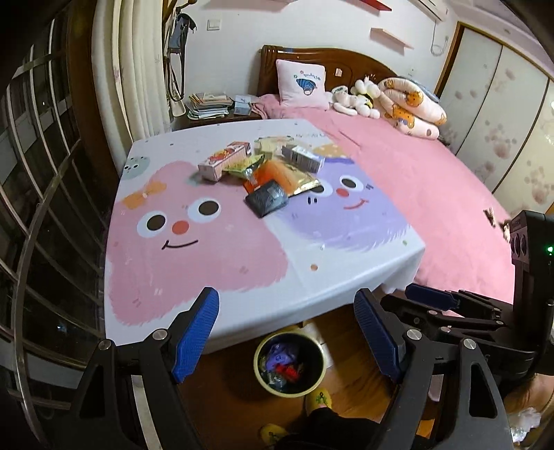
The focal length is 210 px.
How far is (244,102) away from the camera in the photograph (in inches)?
51.03

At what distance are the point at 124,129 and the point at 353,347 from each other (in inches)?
58.20

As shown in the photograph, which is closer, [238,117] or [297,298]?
[297,298]

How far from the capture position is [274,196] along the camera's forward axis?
459mm

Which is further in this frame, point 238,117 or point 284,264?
point 238,117

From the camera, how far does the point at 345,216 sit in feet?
1.523

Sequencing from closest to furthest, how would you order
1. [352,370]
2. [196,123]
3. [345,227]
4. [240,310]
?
[240,310] → [345,227] → [352,370] → [196,123]

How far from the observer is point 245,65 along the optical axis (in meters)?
1.309

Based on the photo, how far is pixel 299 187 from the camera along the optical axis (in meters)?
0.491

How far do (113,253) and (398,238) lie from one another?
619 mm

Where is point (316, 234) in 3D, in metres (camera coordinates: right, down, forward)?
(0.072, -0.002, 0.421)

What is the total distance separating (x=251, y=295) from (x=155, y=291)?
163 millimetres

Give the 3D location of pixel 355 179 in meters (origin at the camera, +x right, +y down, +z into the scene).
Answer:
(0.211, -0.158, 0.565)

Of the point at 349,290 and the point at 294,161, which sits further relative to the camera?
the point at 294,161

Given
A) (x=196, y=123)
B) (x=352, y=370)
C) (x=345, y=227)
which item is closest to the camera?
(x=345, y=227)

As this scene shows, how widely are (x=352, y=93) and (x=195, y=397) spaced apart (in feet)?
8.581

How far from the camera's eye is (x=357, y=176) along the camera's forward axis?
578 millimetres

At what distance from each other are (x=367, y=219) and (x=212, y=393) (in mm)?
922

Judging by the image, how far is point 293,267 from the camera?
1.210 feet

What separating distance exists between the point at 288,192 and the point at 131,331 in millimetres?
422

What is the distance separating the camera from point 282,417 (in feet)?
2.242

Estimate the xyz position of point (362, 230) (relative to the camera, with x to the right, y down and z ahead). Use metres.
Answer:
(0.179, -0.010, 0.447)

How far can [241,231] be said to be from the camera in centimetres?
39.9
